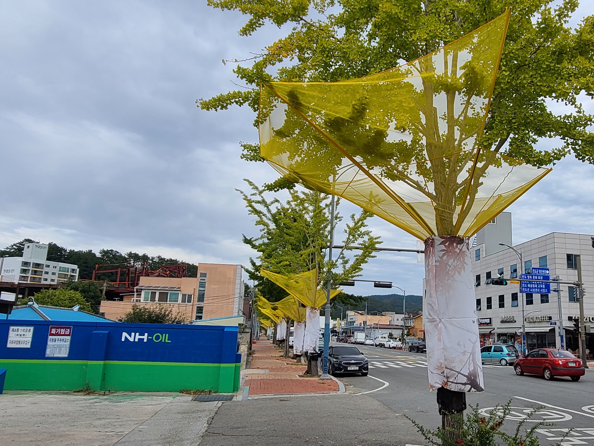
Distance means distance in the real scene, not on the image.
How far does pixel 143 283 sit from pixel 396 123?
81.0m

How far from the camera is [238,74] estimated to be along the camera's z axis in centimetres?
762

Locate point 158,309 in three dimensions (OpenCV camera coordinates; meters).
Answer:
(-14.60, 9.28, 57.48)

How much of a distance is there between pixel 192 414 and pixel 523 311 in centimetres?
3469

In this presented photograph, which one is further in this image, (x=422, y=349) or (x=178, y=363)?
(x=422, y=349)

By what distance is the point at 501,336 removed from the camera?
4967cm

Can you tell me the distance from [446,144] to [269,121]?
2229mm

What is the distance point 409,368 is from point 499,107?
22.7m

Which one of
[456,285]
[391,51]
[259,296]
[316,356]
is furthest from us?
[259,296]

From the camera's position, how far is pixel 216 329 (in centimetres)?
1430

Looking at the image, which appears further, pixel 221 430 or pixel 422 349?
pixel 422 349

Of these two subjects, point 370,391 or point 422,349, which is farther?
point 422,349

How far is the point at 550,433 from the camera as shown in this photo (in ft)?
27.9

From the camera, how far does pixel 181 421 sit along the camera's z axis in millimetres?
9599

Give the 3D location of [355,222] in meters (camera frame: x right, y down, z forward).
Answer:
(2.69, -0.04, 22.61)

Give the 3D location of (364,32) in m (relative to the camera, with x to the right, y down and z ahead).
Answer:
(1.12, -3.12, 8.19)

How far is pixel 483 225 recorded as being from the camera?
6267mm

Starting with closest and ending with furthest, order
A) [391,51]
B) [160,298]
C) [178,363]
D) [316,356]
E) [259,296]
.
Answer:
[391,51]
[178,363]
[316,356]
[259,296]
[160,298]

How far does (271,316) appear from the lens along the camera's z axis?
4343 centimetres

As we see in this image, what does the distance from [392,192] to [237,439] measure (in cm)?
456

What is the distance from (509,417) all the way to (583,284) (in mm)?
35493

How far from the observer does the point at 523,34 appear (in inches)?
264

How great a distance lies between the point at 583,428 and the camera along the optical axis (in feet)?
28.9
